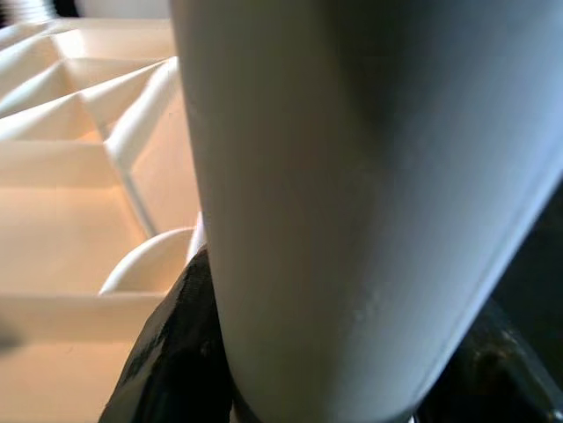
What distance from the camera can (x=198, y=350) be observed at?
2.24 inches

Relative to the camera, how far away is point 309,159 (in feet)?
0.148

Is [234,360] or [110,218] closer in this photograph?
[234,360]

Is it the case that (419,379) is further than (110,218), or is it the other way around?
(110,218)

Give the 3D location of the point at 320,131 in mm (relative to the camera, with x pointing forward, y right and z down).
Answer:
(43, 5, -9)

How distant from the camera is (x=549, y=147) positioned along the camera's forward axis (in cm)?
4.5

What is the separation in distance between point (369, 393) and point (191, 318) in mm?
31

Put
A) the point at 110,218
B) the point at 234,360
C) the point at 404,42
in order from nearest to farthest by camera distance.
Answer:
the point at 404,42
the point at 234,360
the point at 110,218

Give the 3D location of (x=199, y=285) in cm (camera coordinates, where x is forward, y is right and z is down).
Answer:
(6.4, -1.5, 1.4)

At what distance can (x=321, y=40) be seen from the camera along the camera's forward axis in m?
0.039

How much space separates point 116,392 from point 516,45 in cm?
7.1

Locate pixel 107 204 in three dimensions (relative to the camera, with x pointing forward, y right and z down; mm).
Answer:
(181, -89, -1)

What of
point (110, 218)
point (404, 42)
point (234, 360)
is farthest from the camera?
point (110, 218)

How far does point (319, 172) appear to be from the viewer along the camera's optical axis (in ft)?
0.149

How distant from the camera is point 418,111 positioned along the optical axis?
40 mm

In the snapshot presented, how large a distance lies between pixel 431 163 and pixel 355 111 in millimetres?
11

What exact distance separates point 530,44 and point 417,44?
0.012m

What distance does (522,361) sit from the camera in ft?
0.184

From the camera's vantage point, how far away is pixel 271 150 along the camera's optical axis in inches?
1.84

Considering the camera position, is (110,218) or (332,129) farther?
(110,218)

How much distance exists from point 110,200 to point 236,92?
0.161 meters

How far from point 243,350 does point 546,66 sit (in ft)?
0.182

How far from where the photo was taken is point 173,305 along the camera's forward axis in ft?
0.204
